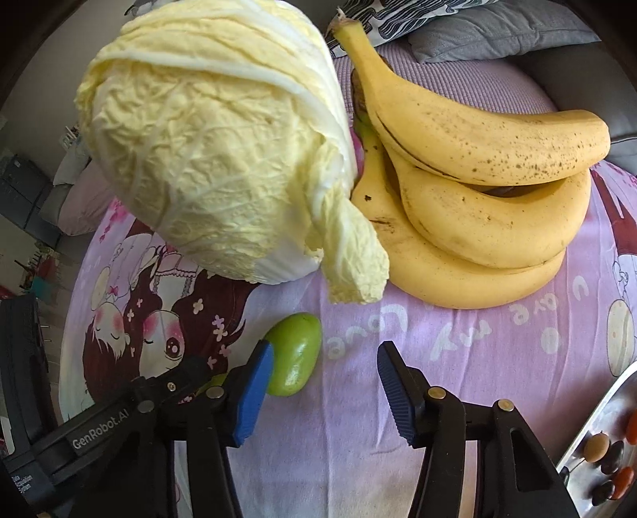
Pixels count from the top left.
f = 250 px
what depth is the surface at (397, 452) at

12.0 cm

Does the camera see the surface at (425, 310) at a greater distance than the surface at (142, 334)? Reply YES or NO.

NO

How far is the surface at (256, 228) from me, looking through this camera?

8.0 cm

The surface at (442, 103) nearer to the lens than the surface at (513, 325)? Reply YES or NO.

YES

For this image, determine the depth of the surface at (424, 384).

8.3 cm

